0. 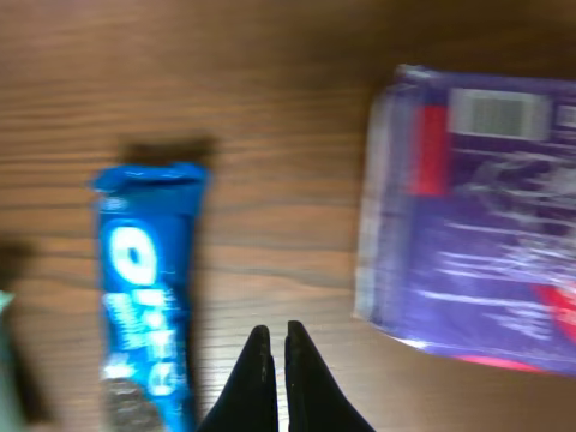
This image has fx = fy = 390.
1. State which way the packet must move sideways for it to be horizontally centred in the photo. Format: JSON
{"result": "right"}
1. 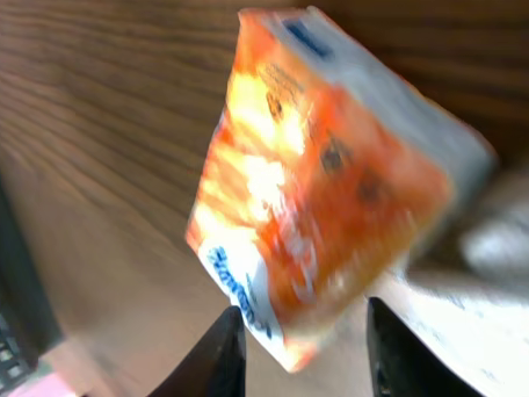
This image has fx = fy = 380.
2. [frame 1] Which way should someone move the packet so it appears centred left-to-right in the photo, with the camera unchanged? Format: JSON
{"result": "left"}
